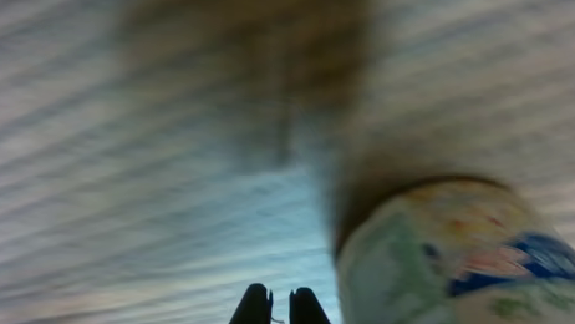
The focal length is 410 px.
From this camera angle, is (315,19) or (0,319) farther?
(0,319)

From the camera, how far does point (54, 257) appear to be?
0.419 feet

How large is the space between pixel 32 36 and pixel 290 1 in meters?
0.061

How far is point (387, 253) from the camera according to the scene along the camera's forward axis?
0.351ft

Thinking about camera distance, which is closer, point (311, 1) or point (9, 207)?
point (311, 1)

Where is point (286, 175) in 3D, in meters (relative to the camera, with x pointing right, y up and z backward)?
(0.000, -0.004, -0.116)

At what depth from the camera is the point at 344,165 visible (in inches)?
4.53

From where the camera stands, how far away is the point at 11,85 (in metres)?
0.100

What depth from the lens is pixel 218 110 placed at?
0.105 metres

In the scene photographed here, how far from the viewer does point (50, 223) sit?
12.1cm

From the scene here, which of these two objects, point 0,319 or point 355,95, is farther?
point 0,319

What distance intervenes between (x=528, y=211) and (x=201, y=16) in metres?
0.103

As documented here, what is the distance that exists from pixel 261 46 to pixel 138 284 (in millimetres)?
89

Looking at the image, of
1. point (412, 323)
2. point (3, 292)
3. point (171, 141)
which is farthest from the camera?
point (3, 292)

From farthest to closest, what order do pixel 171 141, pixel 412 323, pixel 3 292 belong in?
pixel 3 292 → pixel 171 141 → pixel 412 323

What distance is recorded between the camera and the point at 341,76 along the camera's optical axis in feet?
0.335

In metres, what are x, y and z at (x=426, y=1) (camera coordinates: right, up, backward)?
(0.033, 0.038, -0.094)

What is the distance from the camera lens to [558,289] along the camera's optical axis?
0.083 meters

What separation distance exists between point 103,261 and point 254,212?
0.052 meters

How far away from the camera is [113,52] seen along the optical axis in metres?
0.097

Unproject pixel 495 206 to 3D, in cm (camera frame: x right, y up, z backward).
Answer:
(5.7, -1.2, -10.9)
